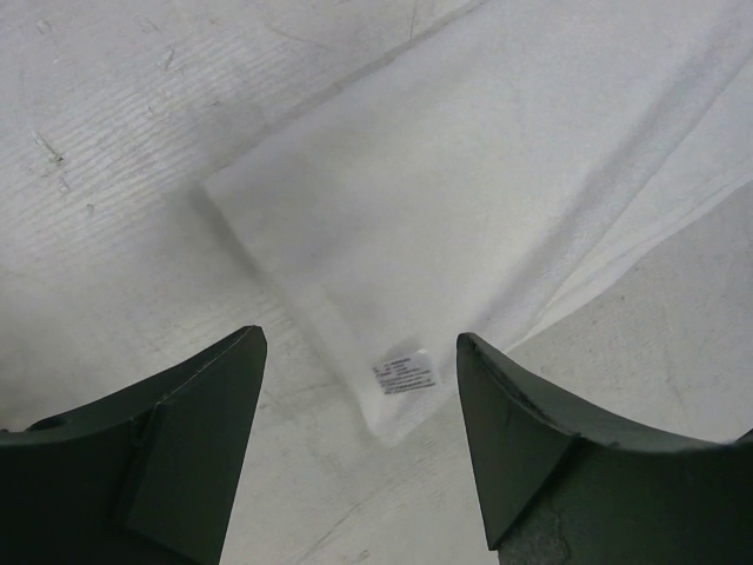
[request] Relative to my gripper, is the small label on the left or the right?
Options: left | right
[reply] right
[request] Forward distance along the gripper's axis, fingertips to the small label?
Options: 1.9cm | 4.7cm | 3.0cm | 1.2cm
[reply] 4.7cm
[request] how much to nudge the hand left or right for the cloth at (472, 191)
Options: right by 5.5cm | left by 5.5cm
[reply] right by 5.5cm
